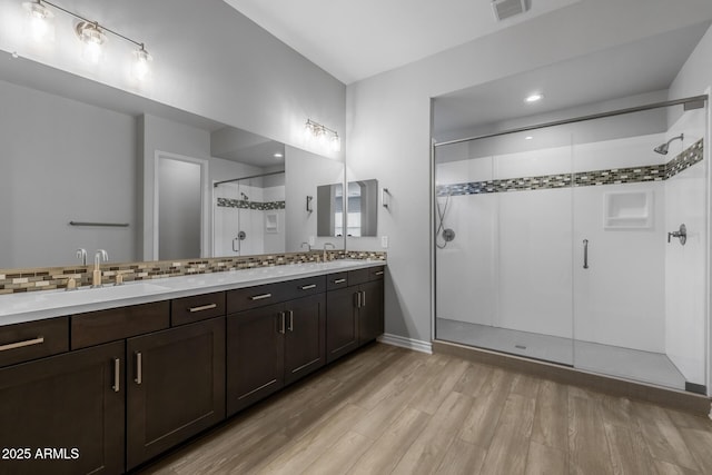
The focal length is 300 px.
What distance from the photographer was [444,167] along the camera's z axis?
3244 millimetres

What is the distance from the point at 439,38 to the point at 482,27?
37 cm

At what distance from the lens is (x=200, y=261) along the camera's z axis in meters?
2.29

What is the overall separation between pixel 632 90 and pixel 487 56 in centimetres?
150

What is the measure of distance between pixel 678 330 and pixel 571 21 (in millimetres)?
2563

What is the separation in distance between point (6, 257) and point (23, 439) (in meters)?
0.89

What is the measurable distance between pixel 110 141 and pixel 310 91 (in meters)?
1.98

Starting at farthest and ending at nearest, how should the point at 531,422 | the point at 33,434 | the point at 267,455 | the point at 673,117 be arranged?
the point at 673,117 > the point at 531,422 > the point at 267,455 > the point at 33,434

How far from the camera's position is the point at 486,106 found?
132 inches

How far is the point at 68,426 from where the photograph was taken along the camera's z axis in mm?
1187

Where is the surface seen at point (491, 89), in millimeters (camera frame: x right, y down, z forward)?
(1305, -1428, 2943)

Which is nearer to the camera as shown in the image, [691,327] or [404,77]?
[691,327]

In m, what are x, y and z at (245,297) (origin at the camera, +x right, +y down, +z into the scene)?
(-0.68, 0.37, 1.87)

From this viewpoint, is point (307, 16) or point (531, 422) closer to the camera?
point (531, 422)

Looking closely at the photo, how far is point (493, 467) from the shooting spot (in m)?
1.52

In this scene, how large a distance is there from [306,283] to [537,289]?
2.50 m

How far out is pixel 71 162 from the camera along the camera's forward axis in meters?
1.70

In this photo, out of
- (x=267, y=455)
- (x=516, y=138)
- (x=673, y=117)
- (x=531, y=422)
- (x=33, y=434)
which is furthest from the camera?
(x=516, y=138)

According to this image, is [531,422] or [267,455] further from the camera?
[531,422]

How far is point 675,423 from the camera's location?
6.21 ft

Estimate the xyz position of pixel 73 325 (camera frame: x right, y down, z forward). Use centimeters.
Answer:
(-111, 35, 120)

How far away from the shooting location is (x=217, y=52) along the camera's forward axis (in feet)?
7.82

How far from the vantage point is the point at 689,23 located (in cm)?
204
